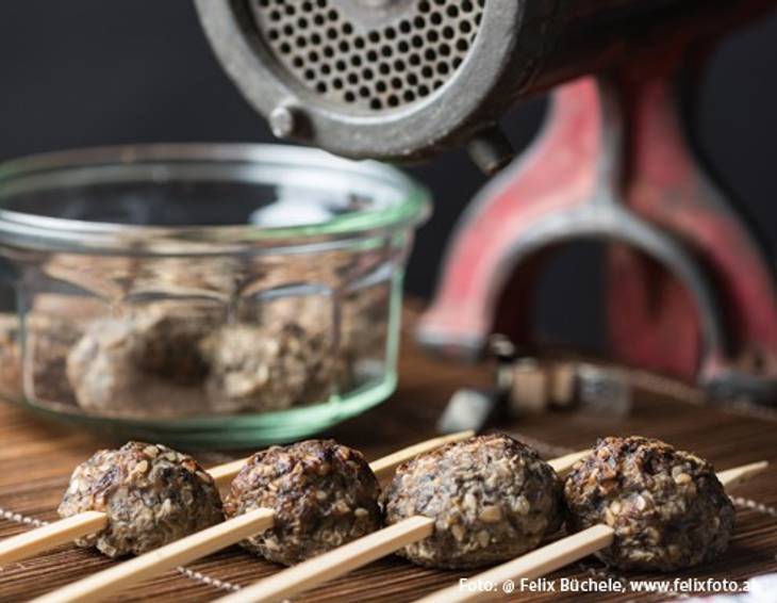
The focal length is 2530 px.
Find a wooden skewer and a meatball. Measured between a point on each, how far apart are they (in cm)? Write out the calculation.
Wooden skewer: pixel (411, 453), depth ≈ 59.0 cm
Meatball: pixel (476, 501), depth ≈ 54.2 cm
Gap across the image ≈ 1.5 cm
Depth gap = 59.0 - 54.2 = 4.8 cm
Straight-line distance = sqrt(gap across the image^2 + depth gap^2) = sqrt(1.5^2 + 4.8^2) = 5.0 cm
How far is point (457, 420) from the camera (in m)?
0.663
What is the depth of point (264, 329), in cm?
63.7
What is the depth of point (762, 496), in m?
0.607
